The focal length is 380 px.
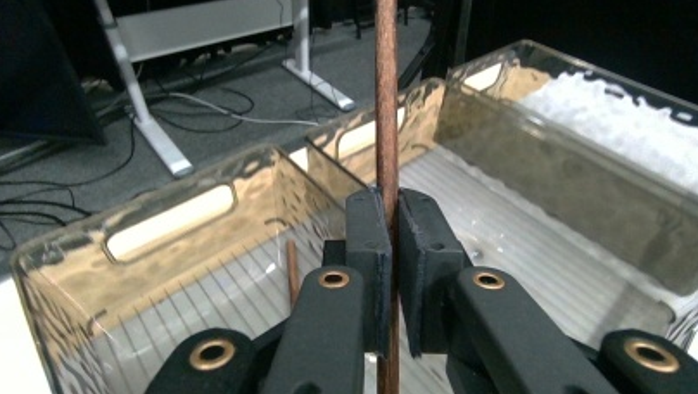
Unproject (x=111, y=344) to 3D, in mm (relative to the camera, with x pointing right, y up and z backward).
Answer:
(-147, -91, -232)

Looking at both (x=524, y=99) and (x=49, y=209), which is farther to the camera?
(x=49, y=209)

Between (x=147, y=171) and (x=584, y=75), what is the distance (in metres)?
1.359

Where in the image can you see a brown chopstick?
(386, 94)

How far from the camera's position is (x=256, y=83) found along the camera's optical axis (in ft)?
5.839

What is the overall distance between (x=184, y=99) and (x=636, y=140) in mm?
1671

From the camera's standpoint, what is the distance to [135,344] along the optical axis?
0.233 meters

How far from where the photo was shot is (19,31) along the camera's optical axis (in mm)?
1001

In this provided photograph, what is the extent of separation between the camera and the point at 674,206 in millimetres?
246

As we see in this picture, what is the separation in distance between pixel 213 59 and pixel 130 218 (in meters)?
1.914

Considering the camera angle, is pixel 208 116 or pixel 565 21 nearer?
pixel 565 21

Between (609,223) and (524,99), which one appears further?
(524,99)

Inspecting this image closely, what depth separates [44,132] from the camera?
1214 millimetres

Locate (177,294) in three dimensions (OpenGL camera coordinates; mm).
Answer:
(-118, -67, -259)

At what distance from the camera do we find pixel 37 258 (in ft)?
0.650

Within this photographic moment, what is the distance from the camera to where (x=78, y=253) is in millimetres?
215

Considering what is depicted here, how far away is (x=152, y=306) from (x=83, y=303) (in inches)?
1.54

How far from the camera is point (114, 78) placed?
168.0 cm
